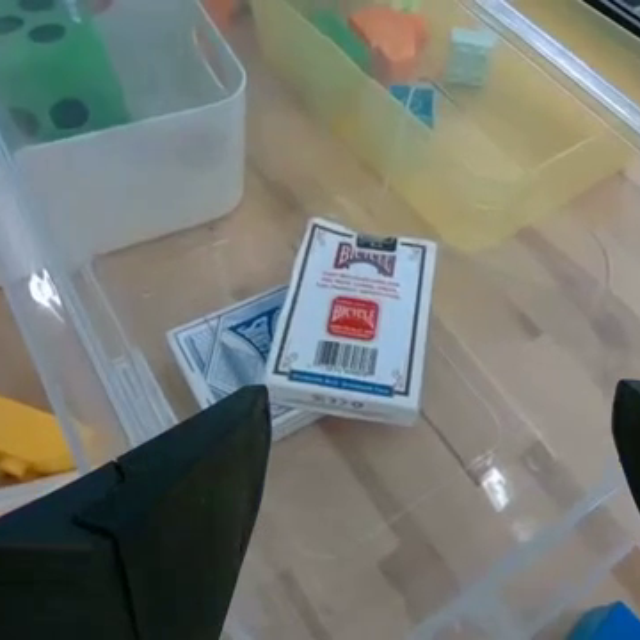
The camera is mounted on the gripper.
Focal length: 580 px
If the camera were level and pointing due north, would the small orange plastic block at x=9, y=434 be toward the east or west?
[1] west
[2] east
1
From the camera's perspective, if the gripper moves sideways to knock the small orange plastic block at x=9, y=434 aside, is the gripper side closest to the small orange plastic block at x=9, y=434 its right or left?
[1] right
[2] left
2
